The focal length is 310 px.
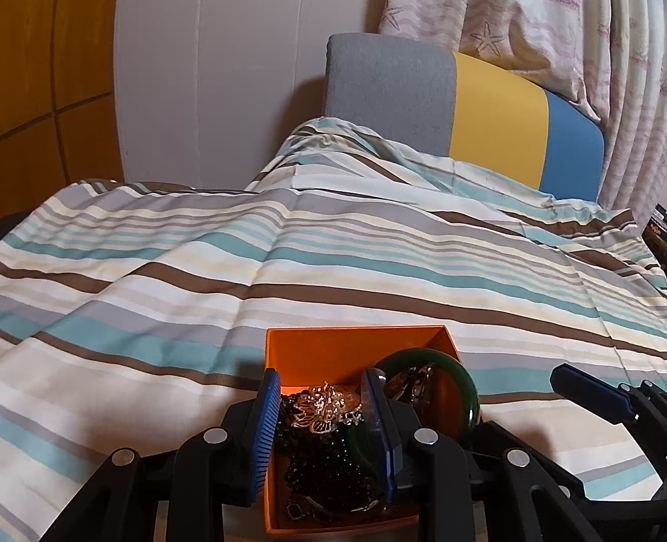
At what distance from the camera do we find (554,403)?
0.609 feet

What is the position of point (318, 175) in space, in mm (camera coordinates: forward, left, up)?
(485, 24, 153)

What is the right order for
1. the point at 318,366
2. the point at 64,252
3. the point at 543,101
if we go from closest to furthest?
the point at 318,366 → the point at 64,252 → the point at 543,101

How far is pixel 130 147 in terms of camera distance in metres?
1.14

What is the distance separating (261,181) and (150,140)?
100.6 centimetres

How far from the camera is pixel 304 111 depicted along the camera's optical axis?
1092mm

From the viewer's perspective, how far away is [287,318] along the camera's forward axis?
0.749 ft

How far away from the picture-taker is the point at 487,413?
0.595ft

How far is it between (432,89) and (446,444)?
949 mm

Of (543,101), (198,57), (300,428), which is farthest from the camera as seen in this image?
(198,57)

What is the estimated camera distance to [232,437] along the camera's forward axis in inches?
2.88

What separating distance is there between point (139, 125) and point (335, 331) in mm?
1433

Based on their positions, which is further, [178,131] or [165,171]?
[165,171]

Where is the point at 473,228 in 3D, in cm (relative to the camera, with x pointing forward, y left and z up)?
(41.5, -20.0, 6.5)

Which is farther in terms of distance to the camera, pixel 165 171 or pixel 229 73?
pixel 165 171

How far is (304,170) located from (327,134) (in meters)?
0.24

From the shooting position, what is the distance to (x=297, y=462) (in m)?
0.13

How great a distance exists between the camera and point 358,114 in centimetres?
80.2

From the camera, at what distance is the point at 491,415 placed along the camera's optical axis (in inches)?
7.10

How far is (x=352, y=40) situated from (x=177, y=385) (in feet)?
3.13

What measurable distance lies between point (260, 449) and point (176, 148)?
55.39 inches

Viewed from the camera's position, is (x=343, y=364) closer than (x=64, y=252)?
Yes

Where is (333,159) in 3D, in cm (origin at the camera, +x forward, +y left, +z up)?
(57.6, -0.2, 21.6)
